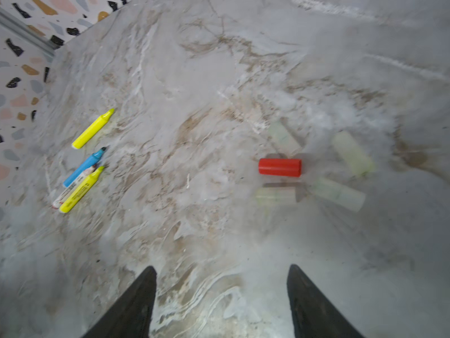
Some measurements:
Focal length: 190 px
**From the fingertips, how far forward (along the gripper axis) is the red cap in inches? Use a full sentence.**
Measured along the approach axis, the fingertips are short of the red cap by 3.8 inches.

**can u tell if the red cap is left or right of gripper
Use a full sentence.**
To grasp the red cap, the jaws have to slide right.

